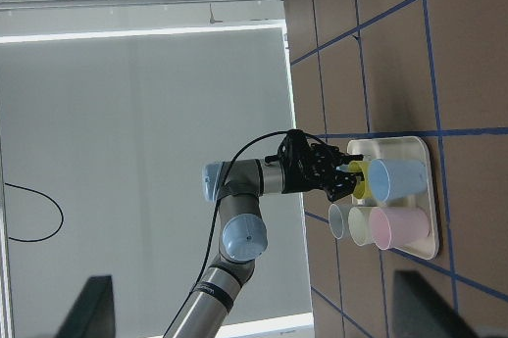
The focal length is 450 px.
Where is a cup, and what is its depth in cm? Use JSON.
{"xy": [394, 226], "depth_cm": 78.8}
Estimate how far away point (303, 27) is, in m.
1.337
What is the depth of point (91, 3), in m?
1.366
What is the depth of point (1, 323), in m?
1.249
